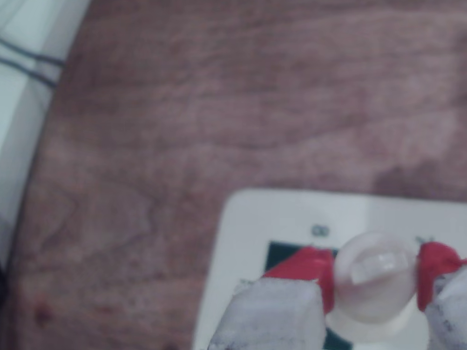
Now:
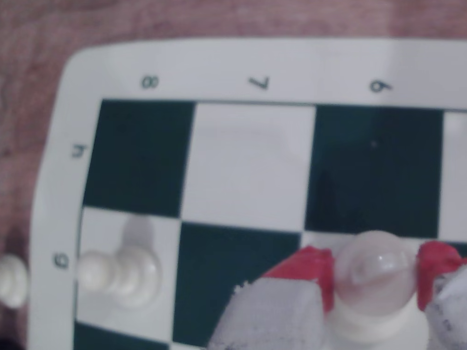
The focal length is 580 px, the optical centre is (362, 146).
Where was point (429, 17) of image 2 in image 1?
out of view
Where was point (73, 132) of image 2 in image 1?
[240, 268]
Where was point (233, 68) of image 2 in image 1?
[400, 226]
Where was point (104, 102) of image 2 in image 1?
[272, 244]
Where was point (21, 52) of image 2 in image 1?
[171, 179]
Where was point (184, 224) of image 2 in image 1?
out of view
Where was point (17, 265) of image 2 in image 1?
out of view
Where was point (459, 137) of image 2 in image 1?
out of view
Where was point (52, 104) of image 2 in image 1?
[212, 238]
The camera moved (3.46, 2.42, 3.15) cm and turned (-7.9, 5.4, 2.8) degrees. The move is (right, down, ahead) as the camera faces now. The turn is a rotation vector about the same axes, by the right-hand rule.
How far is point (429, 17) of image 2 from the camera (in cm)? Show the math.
Match in image 1: out of view, so can't triangulate
Estimated depth ≈ 17.2 cm
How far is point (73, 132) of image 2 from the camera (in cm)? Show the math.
Match in image 1: (240, 268)
Lens distortion: too large to triangulate
Estimated depth ≈ 17.3 cm
